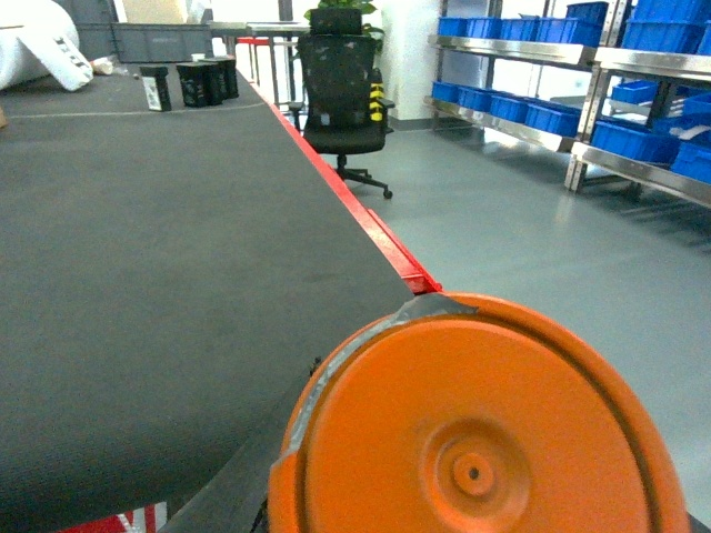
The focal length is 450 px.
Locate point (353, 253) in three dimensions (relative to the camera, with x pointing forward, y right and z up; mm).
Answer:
(626, -12, 32)

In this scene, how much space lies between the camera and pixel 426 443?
7.3cm

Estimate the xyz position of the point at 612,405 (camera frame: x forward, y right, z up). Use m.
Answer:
(0.071, 0.040, -0.021)

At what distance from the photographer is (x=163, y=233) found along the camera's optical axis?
2.204ft

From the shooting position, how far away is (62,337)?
453 millimetres

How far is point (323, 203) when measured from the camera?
789 millimetres

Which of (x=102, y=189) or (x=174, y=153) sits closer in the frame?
(x=102, y=189)

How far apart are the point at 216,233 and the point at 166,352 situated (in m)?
0.277

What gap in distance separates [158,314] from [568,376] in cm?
49.1

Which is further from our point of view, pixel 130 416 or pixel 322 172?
pixel 322 172

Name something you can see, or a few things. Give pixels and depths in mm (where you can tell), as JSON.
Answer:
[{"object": "black office chair", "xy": [343, 94]}, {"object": "round orange plastic cap", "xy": [479, 429], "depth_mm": 73}]

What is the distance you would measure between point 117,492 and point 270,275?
0.285m

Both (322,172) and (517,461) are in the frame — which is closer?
(517,461)

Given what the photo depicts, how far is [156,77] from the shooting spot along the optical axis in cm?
140.2

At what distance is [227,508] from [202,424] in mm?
340

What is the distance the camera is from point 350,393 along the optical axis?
0.249 ft

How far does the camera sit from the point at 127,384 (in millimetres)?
401

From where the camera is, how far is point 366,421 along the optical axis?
7.4cm
